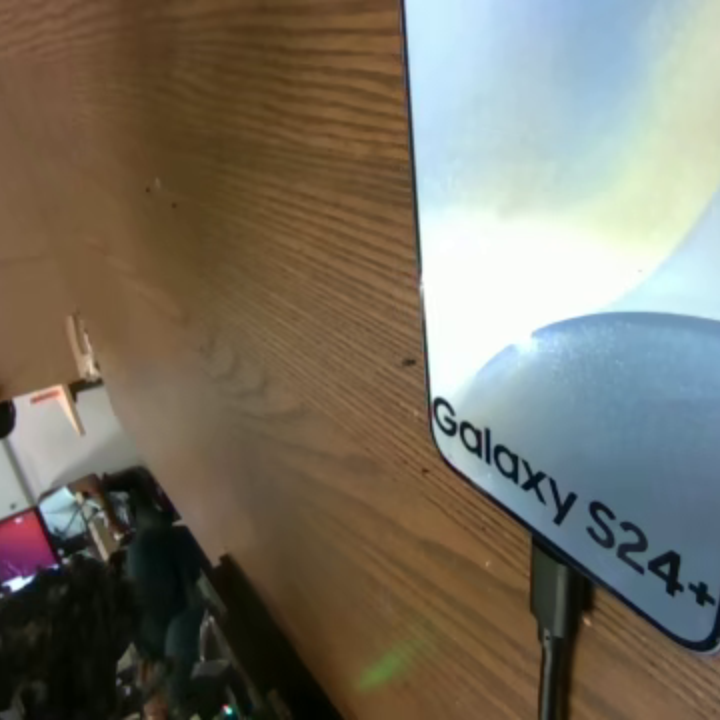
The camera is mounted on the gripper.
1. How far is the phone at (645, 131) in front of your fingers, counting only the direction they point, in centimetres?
1.3
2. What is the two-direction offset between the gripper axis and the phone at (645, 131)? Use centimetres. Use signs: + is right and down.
(2.4, -6.3)
